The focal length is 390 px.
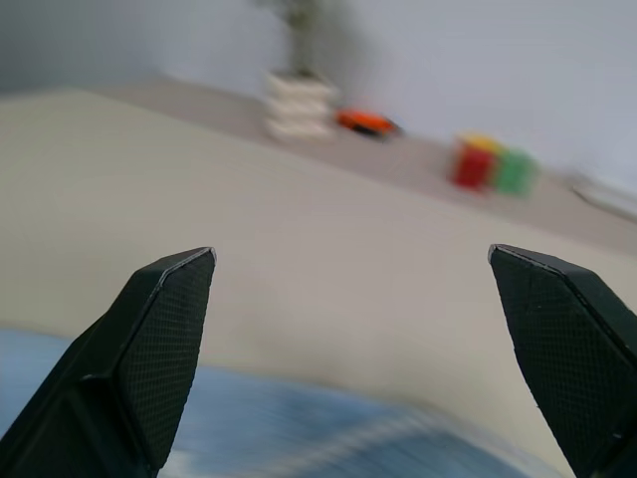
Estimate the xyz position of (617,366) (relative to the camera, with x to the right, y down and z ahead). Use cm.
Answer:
(4.6, 2.0, 6.0)

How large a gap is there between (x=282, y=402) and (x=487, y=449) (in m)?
0.094

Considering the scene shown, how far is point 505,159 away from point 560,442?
0.426 metres

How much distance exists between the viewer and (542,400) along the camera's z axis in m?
0.078

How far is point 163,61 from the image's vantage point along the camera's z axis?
800 millimetres

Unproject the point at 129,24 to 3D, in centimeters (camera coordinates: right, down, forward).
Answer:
(-37.8, -43.7, 79.9)

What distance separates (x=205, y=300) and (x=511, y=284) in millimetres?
74

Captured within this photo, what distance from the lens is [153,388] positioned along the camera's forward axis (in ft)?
0.219

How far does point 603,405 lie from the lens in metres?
0.062

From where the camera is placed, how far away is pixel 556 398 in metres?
0.074

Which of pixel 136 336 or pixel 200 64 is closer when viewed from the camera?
pixel 136 336

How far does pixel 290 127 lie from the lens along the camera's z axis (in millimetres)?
535

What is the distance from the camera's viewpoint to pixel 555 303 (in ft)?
0.244

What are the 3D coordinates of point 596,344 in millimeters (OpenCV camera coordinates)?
(46, 17, 63)

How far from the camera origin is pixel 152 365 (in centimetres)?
6.7

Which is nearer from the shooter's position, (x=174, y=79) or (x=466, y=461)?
(x=466, y=461)

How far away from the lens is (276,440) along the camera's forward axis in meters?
0.172

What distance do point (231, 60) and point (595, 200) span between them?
0.633 meters

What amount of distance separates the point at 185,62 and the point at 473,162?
2.011 feet

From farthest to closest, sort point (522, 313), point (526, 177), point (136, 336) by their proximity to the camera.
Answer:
point (526, 177)
point (522, 313)
point (136, 336)

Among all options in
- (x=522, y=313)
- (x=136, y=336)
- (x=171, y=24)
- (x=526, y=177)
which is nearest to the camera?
(x=136, y=336)

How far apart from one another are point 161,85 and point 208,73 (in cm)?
9.4

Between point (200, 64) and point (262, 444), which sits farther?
point (200, 64)
